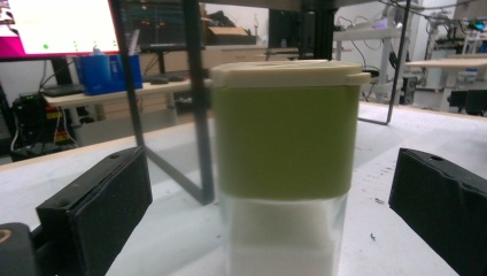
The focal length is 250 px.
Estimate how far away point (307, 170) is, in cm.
9.9
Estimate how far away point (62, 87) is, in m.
1.220
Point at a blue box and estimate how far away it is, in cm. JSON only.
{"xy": [99, 68], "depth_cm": 107.3}
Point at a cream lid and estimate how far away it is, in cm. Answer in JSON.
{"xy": [314, 73], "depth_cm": 8.5}
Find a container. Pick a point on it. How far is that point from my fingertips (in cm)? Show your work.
Where the fingertips would meet: pixel (265, 155), depth: about 11.4 cm
Container: pixel (286, 101), depth: about 8.9 cm
Ahead = object depth - fingertip depth = 8.9 - 11.4 = -2.5 cm
Right of the fingertips: about 0.6 cm
Down from the fingertips: about -2.1 cm
Total distance = sqrt(ahead^2 + right^2 + down^2) = sqrt((-2.5)^2 + 0.6^2 + (-2.1)^2) = 3.3 cm
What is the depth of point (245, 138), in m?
0.096
